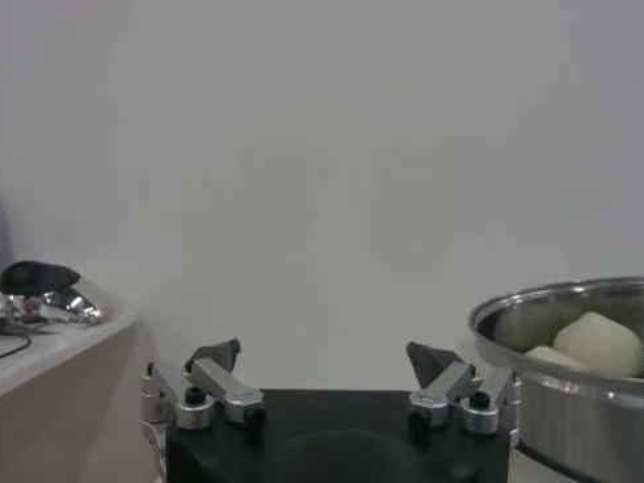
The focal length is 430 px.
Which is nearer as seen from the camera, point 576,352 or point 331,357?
point 576,352

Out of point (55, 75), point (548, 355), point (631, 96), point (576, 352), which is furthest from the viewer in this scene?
point (55, 75)

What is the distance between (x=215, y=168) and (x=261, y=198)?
91 millimetres

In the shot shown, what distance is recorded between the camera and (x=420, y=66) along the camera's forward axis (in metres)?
0.66

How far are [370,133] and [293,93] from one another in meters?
0.14

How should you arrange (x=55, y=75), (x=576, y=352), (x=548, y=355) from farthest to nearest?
(x=55, y=75) → (x=576, y=352) → (x=548, y=355)

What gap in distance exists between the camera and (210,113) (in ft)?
2.28

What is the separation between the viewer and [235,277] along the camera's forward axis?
71.3cm

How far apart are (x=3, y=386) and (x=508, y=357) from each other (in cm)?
50.3

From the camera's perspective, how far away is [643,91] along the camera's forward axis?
64.3 cm

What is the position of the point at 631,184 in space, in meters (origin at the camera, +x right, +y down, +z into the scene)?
(0.462, -0.085, 0.653)

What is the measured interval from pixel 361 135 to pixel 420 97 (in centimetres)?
10.6

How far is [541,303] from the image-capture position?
1.491 ft

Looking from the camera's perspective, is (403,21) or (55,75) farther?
(55,75)

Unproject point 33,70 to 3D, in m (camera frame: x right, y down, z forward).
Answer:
(-0.494, -0.293, 0.718)

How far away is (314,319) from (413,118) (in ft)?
1.16

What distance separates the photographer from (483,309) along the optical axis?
428mm

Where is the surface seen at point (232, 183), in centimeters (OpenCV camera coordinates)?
(-14.6, -9.5, 70.2)

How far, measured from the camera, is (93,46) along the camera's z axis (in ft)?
2.31

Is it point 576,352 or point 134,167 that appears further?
point 134,167

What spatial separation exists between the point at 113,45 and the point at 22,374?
52.6cm

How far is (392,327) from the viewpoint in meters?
0.70

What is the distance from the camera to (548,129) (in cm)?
65.8
